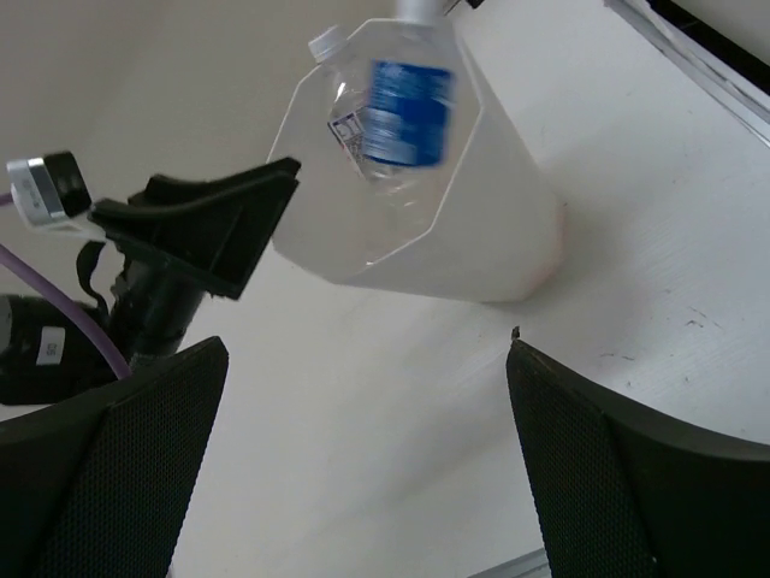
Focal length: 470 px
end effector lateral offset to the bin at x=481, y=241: 8.1 centimetres to the right
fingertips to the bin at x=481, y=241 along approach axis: 18.8 centimetres
